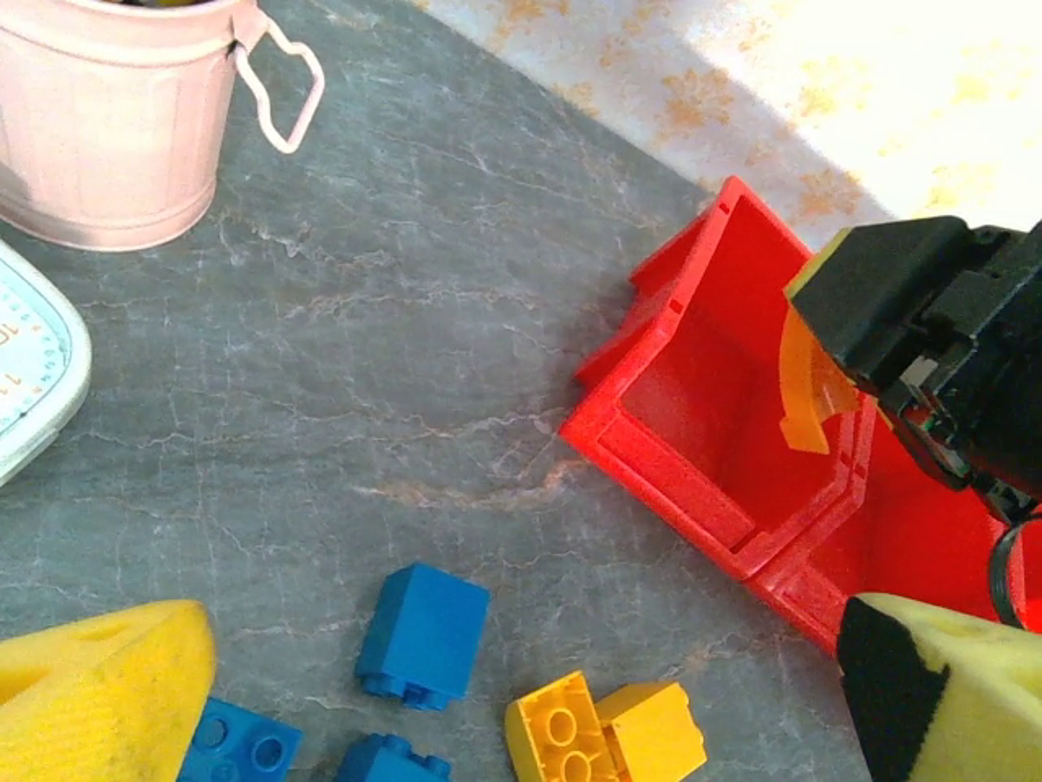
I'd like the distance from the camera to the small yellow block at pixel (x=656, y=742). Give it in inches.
About 9.8 in.

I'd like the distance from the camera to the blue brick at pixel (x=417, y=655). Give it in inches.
About 8.5 in.

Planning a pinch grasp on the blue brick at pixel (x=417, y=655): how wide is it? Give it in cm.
Something like 3.9 cm.

